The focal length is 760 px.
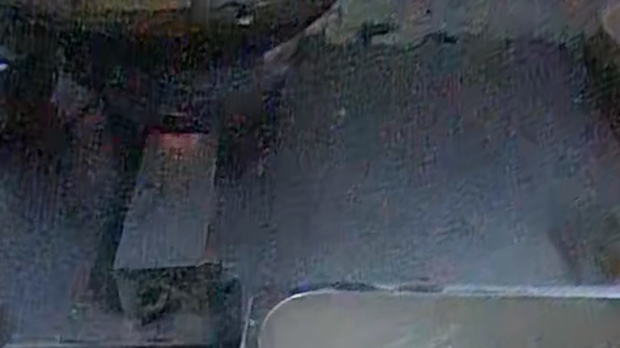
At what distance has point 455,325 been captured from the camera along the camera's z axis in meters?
0.65

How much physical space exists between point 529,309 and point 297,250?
1.103 feet

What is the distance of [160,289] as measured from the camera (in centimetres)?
77.9

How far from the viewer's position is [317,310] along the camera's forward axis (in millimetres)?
632

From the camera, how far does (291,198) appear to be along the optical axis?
2.832ft

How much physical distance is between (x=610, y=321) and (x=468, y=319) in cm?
13.0

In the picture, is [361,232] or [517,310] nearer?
[517,310]

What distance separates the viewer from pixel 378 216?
90.3cm

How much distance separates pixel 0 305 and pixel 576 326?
532mm

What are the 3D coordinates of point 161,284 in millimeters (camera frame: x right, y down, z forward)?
(-149, 112, 778)

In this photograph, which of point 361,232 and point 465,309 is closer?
point 465,309

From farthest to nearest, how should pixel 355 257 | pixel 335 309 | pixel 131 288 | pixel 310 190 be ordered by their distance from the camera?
pixel 355 257
pixel 310 190
pixel 131 288
pixel 335 309

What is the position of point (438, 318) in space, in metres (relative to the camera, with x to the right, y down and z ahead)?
(0.110, 0.123, 0.644)

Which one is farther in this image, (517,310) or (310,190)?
(310,190)

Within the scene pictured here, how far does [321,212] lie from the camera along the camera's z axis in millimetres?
884

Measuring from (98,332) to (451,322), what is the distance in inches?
14.18

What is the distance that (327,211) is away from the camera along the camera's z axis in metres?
0.88

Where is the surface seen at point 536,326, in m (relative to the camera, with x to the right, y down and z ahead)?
(0.200, 0.134, 0.661)

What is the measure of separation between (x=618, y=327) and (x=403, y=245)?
334 millimetres

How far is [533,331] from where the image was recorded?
663 millimetres

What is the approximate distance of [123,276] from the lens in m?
0.77

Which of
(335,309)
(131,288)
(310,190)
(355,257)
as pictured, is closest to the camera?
(335,309)

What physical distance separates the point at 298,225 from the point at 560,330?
335 mm
